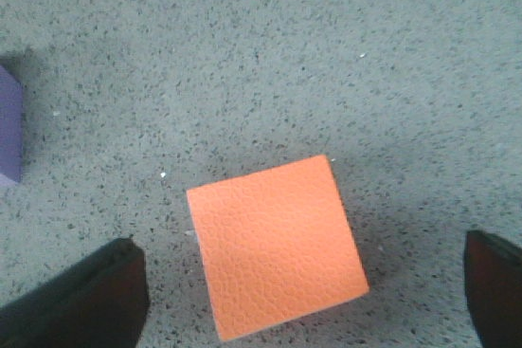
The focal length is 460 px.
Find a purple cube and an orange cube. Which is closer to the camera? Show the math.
Purple cube: pixel (8, 138), depth: about 23.8 cm
Orange cube: pixel (276, 243), depth: about 18.5 cm
Compare the depths: 18.5 < 23.8
Closer to the camera: orange cube
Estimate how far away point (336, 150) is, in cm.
26.4
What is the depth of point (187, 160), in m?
0.26
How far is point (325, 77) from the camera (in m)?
0.28
